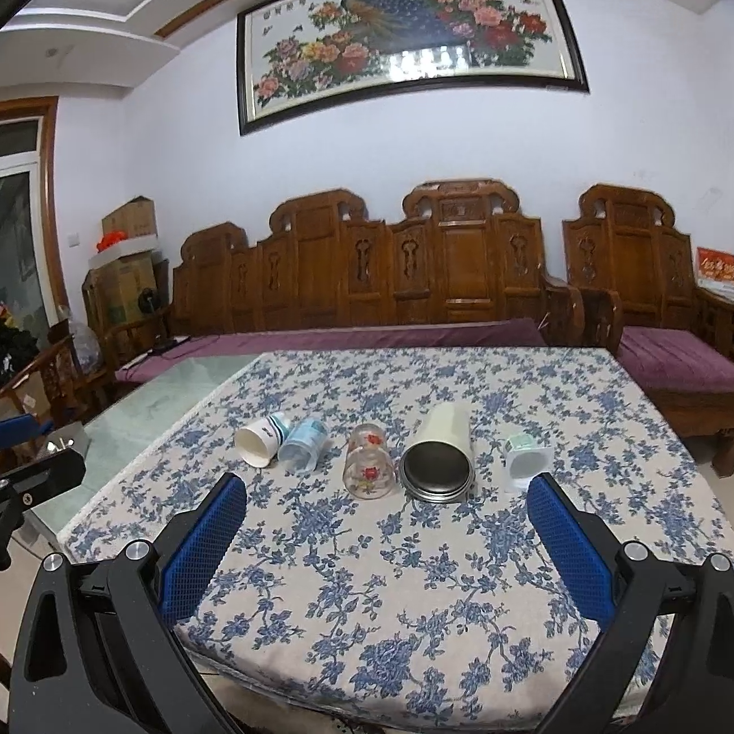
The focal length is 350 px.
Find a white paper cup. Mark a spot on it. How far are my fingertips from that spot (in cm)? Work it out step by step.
Where the fingertips would meet: pixel (389, 476), depth ≈ 12.9 cm
White paper cup: pixel (258, 442), depth ≈ 50.0 cm
Ahead = object depth − fingertip depth = 50.0 − 12.9 = 37.1 cm
Right of the fingertips ≈ -19.7 cm
Down from the fingertips ≈ 5.7 cm
Straight-line distance = √(ahead² + right² + down²) = √(37.1² + (-19.7)² + 5.7²) = 42.4 cm
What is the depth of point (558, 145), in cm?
115.8
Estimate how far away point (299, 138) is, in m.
1.425
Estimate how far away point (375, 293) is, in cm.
155.9
